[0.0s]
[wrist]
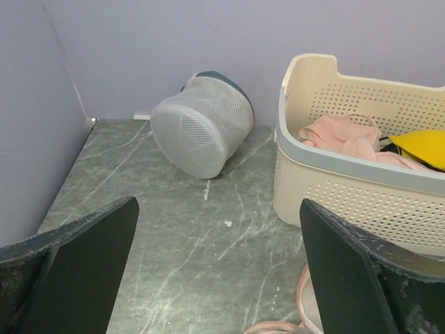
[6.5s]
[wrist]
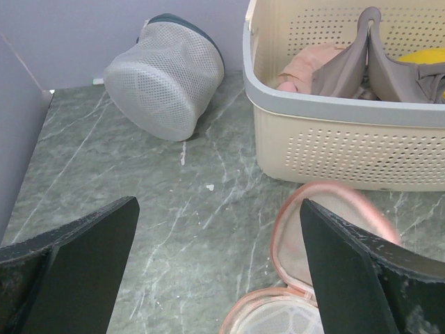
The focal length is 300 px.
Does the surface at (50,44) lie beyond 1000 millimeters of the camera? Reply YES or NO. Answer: NO
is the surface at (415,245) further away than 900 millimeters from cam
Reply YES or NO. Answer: NO
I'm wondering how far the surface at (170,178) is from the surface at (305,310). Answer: 279 millimeters
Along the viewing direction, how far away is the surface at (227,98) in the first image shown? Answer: 552 millimeters
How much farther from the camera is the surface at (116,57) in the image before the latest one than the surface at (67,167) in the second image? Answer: 93 millimeters
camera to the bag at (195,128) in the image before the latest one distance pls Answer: 497 millimeters
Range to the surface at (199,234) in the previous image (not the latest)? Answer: 509 millimeters
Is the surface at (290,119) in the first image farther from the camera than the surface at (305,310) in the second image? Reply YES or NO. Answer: YES
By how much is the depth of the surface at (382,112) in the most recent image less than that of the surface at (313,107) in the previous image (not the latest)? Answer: 316 millimeters
